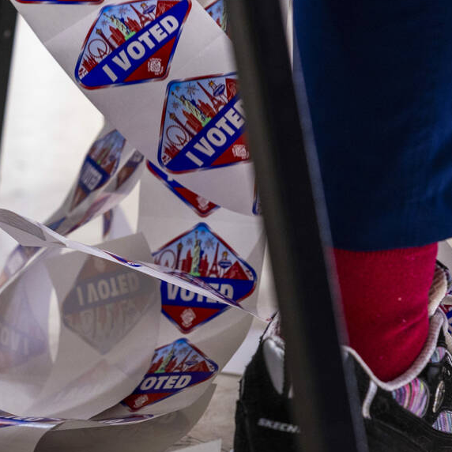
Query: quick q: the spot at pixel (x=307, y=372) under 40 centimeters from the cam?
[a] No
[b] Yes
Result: a
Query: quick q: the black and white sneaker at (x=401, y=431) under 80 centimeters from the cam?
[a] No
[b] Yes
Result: a
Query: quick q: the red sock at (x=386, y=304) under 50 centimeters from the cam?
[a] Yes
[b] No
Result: b
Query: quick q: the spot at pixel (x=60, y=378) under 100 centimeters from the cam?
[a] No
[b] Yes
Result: a
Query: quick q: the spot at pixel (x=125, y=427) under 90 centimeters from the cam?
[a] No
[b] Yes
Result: a
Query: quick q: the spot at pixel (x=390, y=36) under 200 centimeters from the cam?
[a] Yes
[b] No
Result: a
